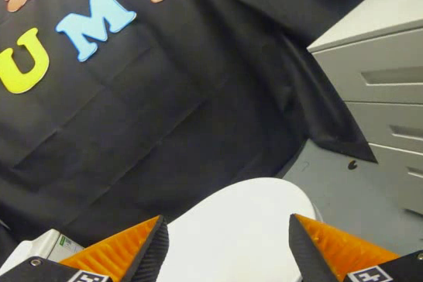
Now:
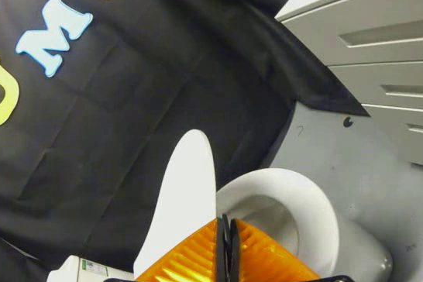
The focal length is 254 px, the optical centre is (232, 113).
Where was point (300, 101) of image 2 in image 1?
[312, 138]
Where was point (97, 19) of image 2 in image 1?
[139, 19]
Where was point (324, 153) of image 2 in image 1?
[323, 188]
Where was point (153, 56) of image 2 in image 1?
[184, 66]
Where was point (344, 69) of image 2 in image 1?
[359, 106]
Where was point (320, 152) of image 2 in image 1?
[320, 188]
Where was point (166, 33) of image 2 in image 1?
[202, 48]
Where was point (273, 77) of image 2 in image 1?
[291, 110]
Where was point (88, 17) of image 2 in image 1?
[132, 15]
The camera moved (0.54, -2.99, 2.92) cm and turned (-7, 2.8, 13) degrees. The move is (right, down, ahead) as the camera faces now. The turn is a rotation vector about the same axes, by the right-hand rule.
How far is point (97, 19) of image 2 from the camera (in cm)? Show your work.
Match in image 1: (139, 19)
Lens distortion: too large to triangulate
Depth by eye ~ 97.5 cm
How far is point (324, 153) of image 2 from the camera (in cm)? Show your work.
Match in image 1: (323, 188)
Lens distortion: too large to triangulate
Depth by eye ~ 83.6 cm
